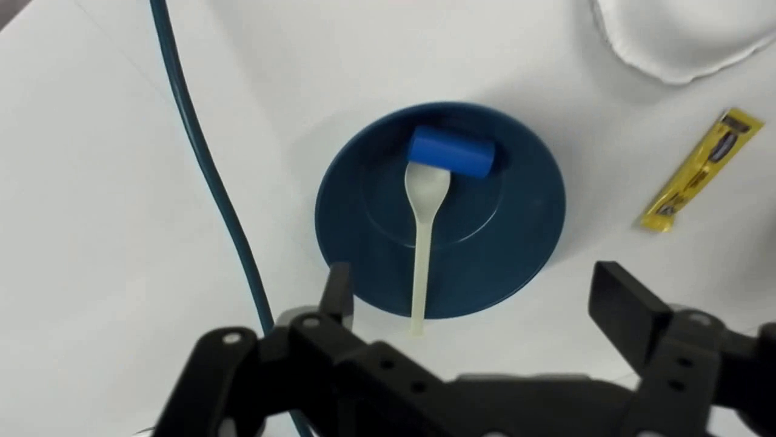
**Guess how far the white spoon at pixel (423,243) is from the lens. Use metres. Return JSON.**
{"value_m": 0.37}

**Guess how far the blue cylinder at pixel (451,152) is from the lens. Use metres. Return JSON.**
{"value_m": 0.32}

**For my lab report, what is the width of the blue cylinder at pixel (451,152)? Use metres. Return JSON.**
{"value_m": 0.03}

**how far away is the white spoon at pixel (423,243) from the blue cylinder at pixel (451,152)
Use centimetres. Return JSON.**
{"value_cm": 8}

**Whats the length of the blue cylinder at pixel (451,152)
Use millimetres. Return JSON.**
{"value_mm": 63}

